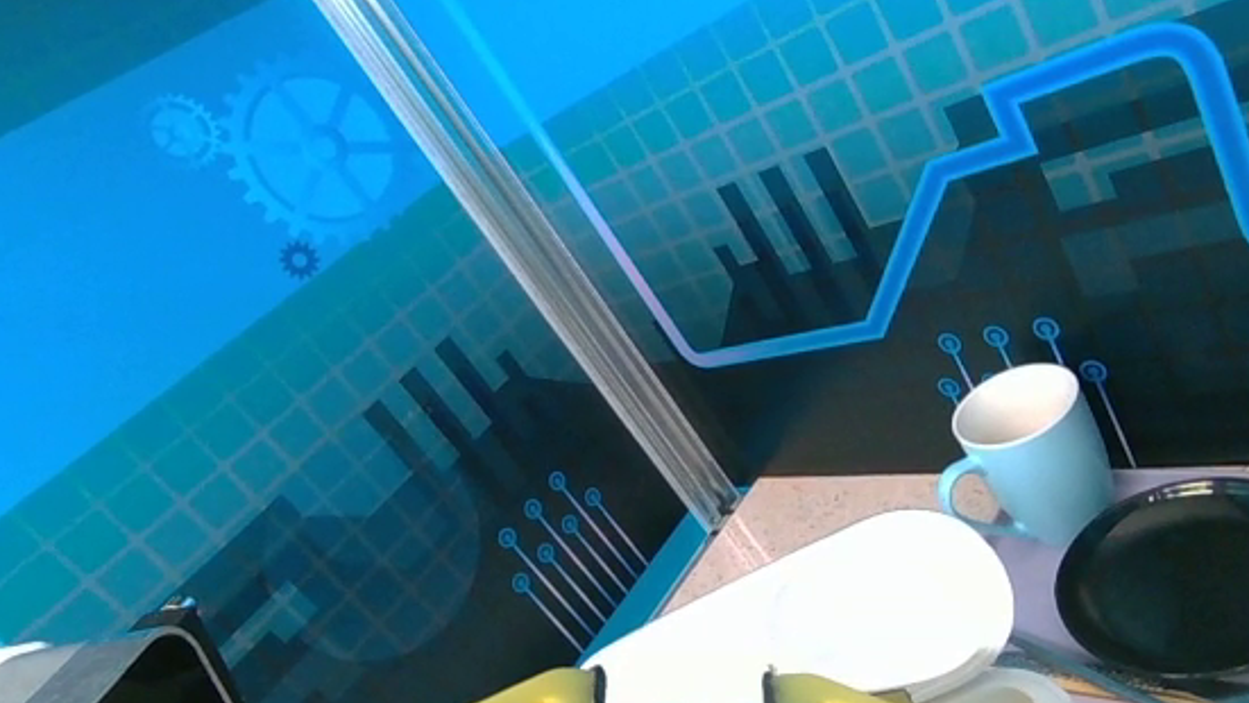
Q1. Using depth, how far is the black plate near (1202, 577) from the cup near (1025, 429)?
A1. 0.139 meters.

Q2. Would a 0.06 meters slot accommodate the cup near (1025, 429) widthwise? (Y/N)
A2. N.

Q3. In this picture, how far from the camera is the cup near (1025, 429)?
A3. 0.598 meters.

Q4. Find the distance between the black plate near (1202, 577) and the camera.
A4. 0.506 meters.

